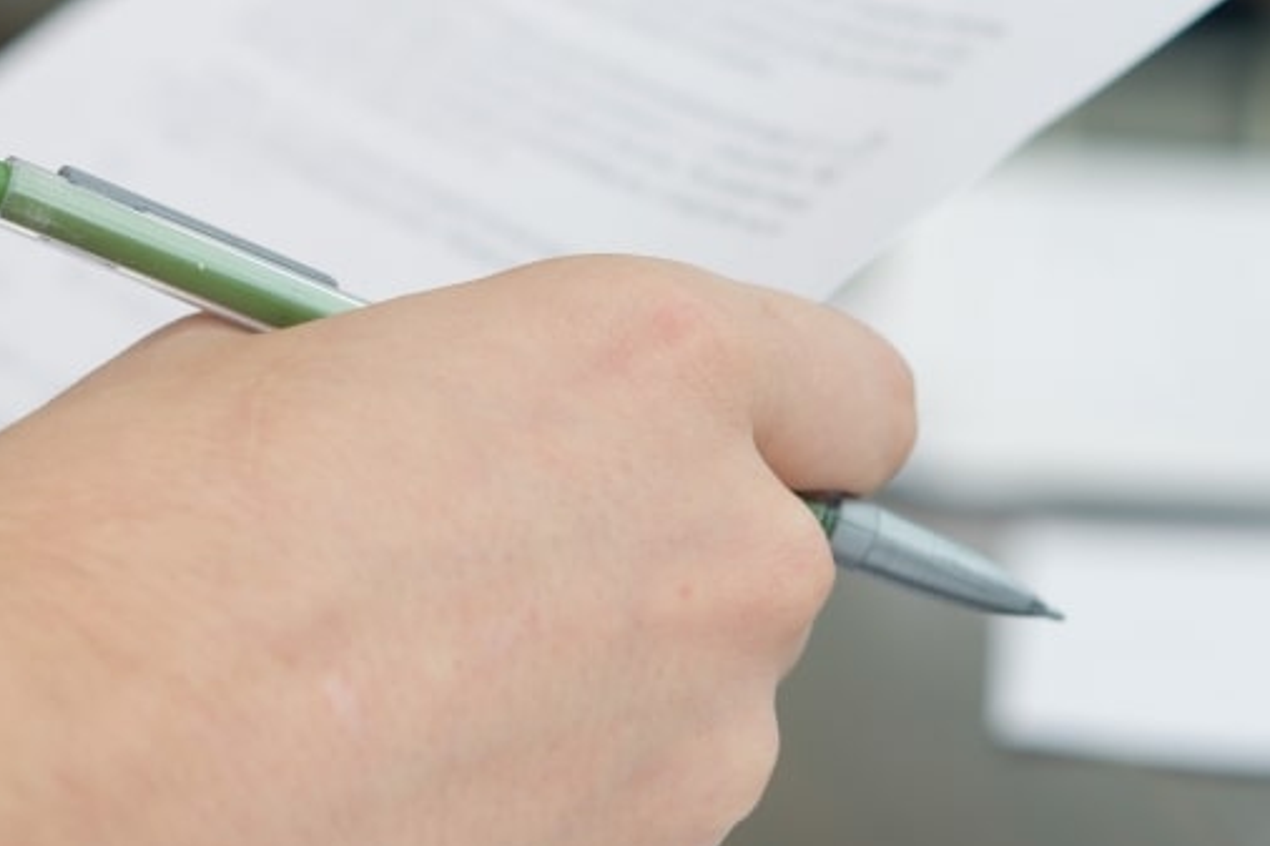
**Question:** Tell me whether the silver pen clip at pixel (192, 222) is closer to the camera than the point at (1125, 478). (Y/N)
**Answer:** Y

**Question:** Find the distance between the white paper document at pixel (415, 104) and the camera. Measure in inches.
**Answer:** Roughly 21.3 inches.

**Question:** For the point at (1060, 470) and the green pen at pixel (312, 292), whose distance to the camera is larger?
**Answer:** the point at (1060, 470)

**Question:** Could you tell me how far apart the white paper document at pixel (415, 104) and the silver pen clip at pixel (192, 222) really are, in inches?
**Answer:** About 3.1 inches apart.

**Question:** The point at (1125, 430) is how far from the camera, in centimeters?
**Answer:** The camera is 71.5 centimeters from the point at (1125, 430).

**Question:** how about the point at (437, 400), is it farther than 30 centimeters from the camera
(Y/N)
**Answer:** Y

